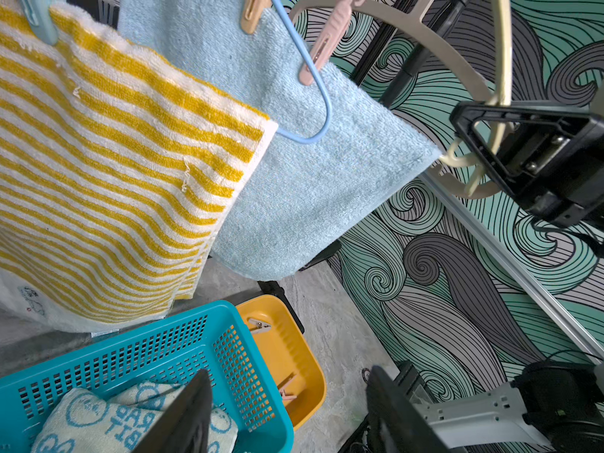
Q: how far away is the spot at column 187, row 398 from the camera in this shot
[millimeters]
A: 73 millimeters.
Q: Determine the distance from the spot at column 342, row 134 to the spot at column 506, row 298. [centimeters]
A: Roughly 68.2 centimeters.
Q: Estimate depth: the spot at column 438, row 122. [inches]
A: It's roughly 27.9 inches from the lens.
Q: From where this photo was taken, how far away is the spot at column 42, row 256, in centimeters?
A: Looks like 23.7 centimeters.
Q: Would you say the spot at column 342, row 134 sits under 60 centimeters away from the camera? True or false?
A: true
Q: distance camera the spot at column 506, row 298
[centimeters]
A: Depth: 66.1 centimeters.
